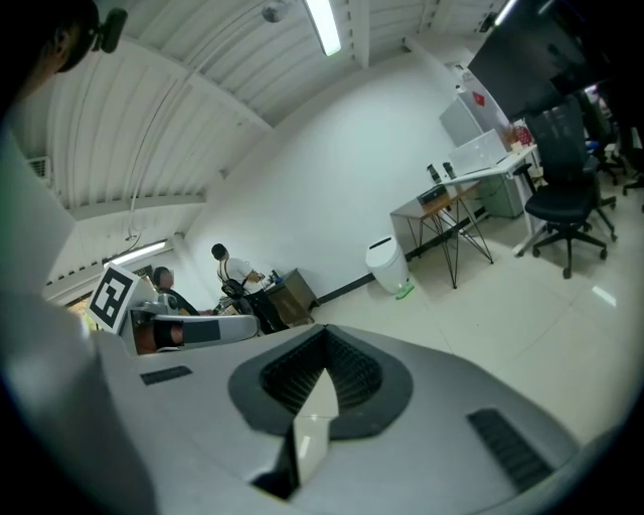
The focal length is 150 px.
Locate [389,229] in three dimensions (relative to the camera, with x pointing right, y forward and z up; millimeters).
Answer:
(867, 1899, 313)

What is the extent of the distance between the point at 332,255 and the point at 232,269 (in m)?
1.318

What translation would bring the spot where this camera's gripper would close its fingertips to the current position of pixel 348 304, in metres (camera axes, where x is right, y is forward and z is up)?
(0.335, 1.853, -0.626)

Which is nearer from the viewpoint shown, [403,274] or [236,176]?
[403,274]

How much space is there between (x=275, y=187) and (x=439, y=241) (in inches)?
95.50

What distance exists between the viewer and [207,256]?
2.757 metres

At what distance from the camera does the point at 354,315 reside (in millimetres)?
1673

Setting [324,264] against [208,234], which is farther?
[208,234]

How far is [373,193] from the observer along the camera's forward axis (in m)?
1.814

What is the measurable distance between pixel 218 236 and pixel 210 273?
964 millimetres

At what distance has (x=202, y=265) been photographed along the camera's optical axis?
2872 millimetres

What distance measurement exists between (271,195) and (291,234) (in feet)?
2.163

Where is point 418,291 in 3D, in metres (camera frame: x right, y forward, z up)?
(0.941, 1.360, -0.378)

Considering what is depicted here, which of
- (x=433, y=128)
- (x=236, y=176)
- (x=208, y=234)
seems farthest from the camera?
(x=208, y=234)

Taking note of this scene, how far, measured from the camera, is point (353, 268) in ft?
7.067

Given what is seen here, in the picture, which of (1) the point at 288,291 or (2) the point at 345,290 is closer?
(1) the point at 288,291

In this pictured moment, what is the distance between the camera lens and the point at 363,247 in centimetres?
204.2

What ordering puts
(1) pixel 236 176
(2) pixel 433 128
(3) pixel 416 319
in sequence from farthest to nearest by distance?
(1) pixel 236 176
(2) pixel 433 128
(3) pixel 416 319

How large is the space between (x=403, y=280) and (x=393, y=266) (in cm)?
22.7

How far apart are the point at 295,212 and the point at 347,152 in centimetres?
107.4

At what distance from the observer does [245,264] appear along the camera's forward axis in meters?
1.730

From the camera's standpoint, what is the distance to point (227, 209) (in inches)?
91.46

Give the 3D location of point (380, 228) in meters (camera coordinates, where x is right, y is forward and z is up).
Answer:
(0.748, 1.922, 0.327)

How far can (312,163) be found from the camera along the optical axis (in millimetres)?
1854

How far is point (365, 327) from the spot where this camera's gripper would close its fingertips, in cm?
150.7

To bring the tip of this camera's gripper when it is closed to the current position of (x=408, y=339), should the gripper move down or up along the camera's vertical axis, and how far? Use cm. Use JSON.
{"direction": "down", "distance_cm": 60.1}

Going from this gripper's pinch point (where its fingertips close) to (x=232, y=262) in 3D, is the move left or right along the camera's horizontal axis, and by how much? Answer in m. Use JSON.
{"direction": "left", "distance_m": 1.077}
